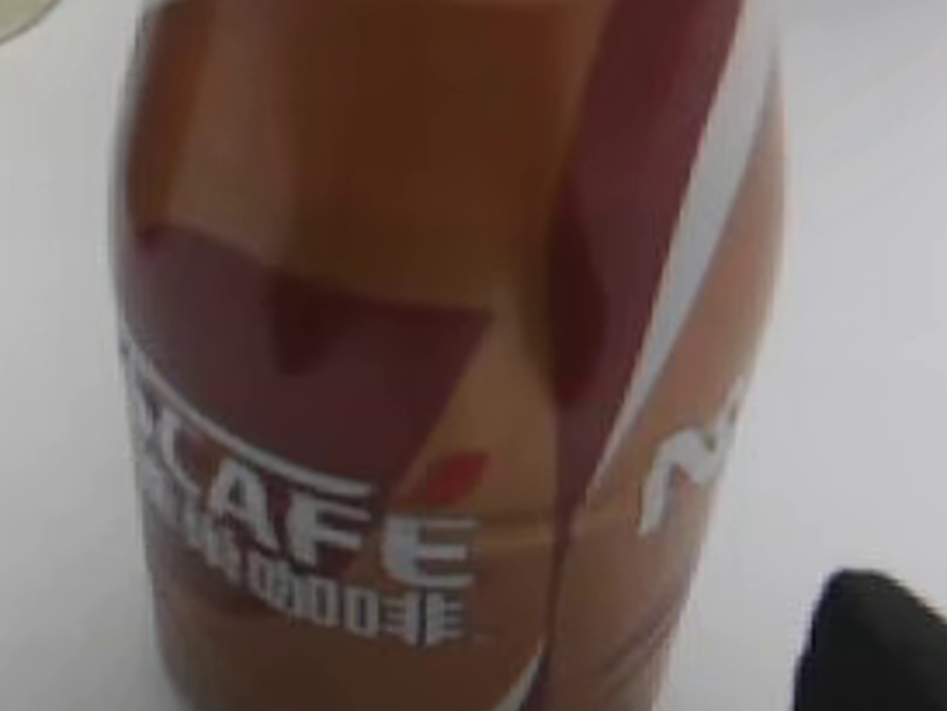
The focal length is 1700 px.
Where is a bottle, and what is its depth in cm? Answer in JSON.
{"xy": [452, 154], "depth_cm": 11.0}
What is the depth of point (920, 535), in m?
0.201
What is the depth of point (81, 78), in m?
0.253
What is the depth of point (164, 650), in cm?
17.5
